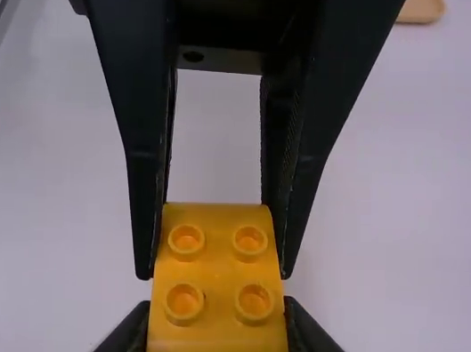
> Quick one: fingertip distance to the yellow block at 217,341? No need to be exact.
about 2 cm
